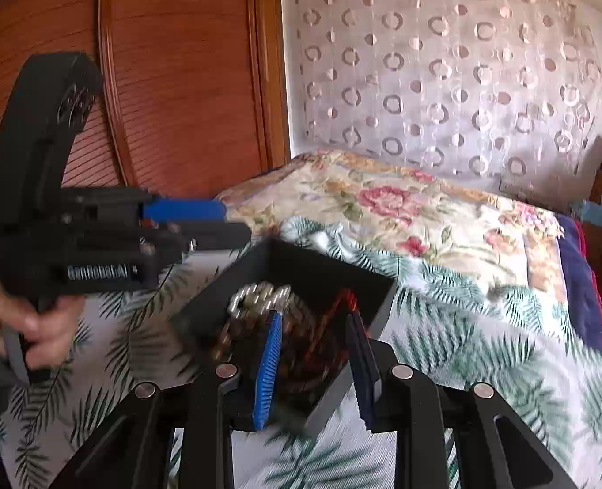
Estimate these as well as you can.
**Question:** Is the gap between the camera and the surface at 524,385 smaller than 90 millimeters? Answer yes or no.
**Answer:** no

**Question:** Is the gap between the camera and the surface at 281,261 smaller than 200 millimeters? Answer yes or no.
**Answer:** no

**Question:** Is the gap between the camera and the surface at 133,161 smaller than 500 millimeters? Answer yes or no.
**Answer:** no

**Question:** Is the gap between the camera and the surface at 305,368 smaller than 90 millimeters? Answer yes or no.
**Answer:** no

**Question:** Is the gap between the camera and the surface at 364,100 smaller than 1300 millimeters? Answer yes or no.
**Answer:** no

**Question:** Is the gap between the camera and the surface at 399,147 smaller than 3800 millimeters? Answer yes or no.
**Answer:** yes

